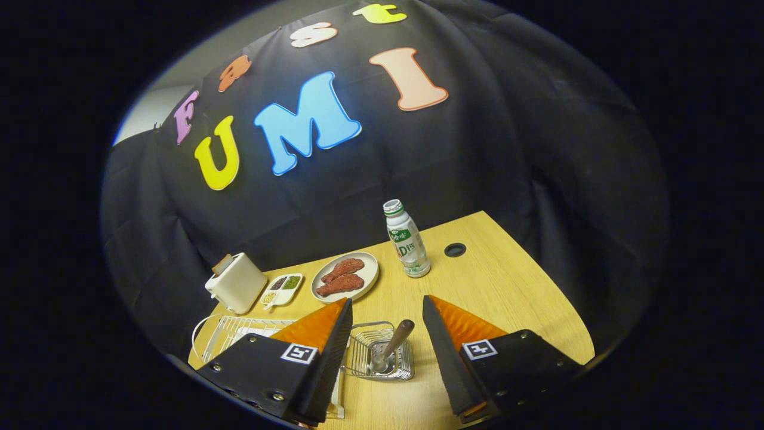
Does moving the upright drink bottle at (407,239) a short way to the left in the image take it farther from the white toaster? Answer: no
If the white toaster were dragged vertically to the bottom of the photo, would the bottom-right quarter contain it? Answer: no
